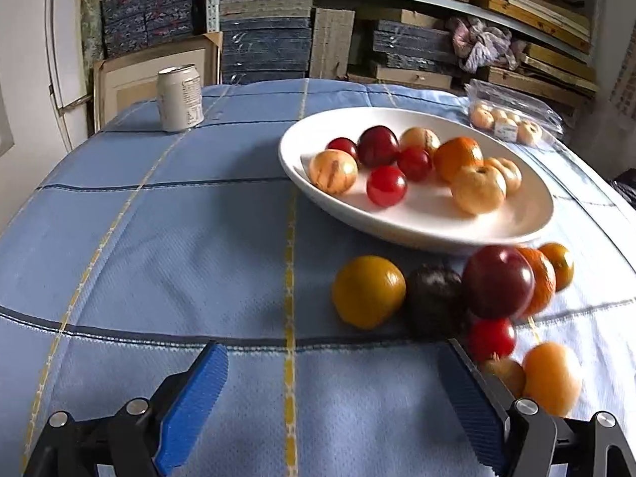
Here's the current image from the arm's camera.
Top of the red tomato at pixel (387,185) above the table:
0.037 metres.
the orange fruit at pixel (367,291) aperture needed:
0.038 metres.
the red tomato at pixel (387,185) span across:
0.030 metres.
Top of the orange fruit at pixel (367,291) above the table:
0.034 metres.
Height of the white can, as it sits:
0.085 metres.
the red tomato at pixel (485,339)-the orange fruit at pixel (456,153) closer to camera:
The red tomato.
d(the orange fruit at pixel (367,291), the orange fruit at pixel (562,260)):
0.145 metres.
